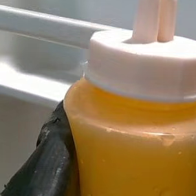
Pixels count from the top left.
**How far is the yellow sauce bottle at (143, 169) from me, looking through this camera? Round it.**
~6 cm

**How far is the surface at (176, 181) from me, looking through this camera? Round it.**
~6 cm

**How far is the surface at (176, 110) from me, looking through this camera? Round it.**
~6 cm

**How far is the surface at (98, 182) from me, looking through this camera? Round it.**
~7 cm

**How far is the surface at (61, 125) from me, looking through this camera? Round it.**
~7 cm

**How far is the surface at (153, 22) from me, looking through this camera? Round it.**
~6 cm

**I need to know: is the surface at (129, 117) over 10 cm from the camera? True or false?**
False

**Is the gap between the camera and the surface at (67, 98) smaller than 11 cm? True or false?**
True

